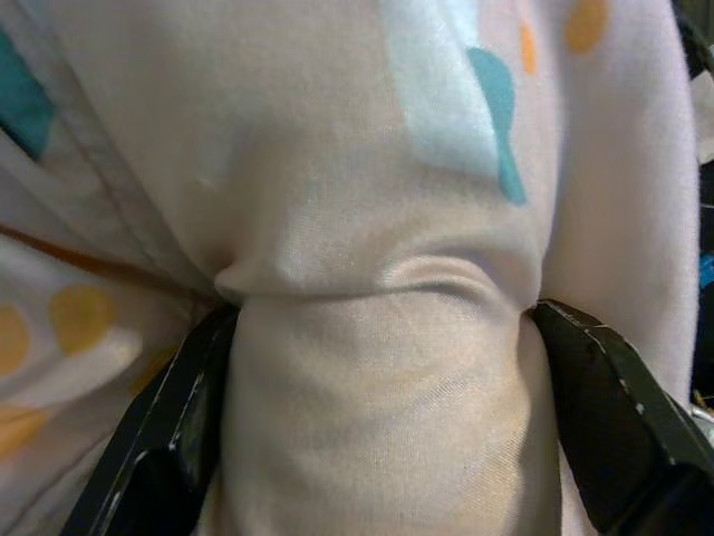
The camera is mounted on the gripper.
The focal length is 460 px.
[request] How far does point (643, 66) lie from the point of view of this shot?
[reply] 3.1 inches.
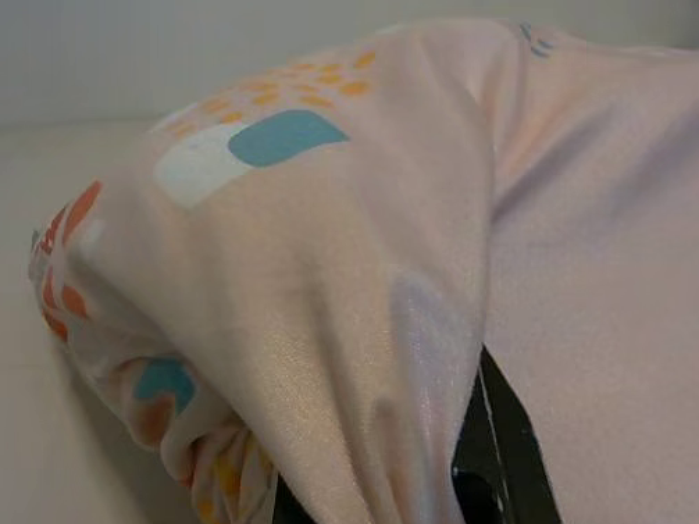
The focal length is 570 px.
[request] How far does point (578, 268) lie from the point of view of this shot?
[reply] 4.9 inches.
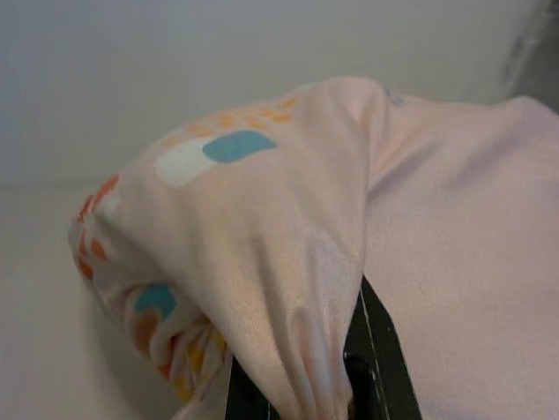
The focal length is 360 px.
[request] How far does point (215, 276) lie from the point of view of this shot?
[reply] 2.8 inches.
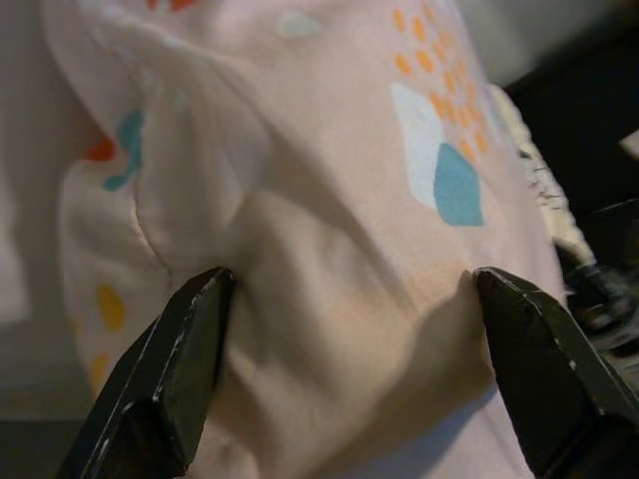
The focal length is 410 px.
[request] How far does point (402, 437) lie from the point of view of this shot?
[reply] 4.0 inches.
